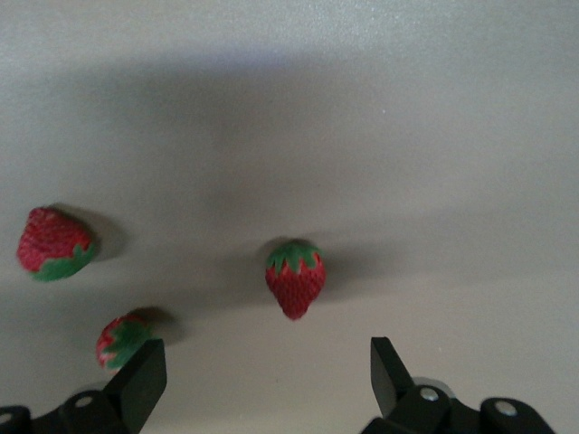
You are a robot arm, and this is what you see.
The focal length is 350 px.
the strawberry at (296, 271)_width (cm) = 3.0
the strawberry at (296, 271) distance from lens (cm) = 17.9
